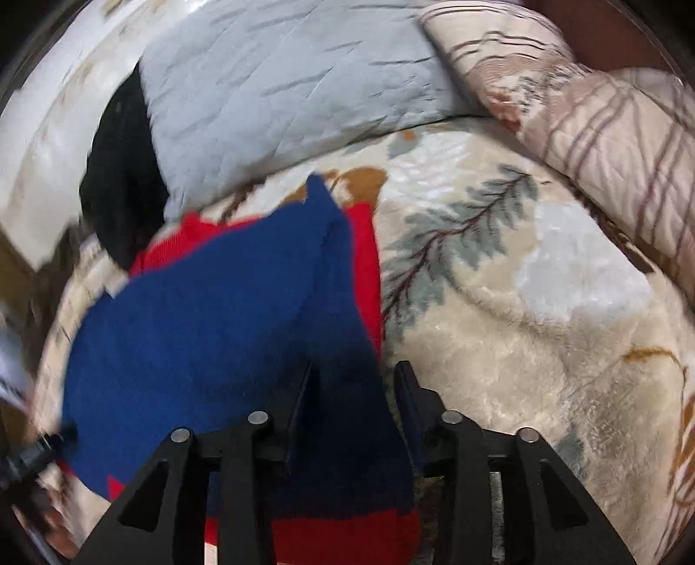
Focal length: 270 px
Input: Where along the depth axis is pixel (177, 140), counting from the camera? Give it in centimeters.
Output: 24.7 centimeters
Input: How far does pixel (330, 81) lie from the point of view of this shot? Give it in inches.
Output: 9.2 inches
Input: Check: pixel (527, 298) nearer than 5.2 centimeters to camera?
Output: no
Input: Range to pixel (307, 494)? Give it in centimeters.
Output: 9.0 centimeters
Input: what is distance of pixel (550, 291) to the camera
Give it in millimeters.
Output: 98 millimeters
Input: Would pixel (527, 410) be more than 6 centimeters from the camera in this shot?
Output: yes
